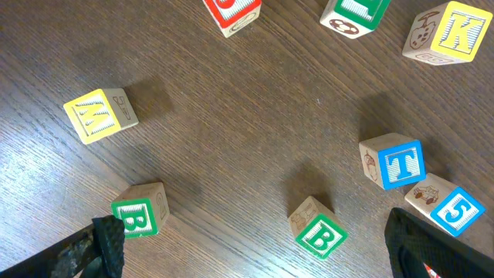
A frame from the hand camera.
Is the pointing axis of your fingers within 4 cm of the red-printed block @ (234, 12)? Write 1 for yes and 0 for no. 0
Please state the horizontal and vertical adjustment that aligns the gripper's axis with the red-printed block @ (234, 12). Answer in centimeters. 0.8 cm left, 7.5 cm up.
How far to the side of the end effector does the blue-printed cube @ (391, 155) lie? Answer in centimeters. 10.2 cm right.
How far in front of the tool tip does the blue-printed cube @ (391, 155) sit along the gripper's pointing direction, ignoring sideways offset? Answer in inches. 3.2 in.
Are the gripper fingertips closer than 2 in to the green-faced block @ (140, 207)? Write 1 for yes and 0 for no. 0
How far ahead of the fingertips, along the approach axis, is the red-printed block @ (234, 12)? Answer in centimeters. 10.4 cm.
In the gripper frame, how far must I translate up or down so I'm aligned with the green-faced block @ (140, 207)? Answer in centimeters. 5.2 cm down.
